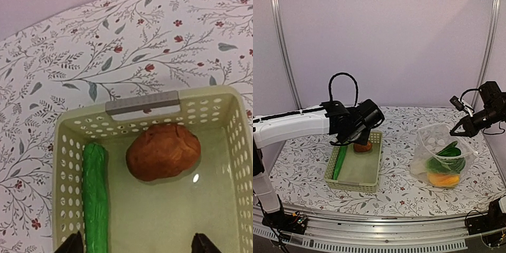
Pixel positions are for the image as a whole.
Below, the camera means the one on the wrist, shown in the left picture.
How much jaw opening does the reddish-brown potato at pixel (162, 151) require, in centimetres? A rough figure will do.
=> 9 centimetres
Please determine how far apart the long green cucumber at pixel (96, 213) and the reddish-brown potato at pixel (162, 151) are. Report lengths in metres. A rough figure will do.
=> 0.11 metres
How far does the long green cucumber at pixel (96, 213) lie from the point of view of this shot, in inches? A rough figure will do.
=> 10 inches
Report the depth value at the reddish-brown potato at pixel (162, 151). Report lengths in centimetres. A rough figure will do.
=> 24 centimetres
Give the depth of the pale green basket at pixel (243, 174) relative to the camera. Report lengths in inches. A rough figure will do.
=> 8 inches
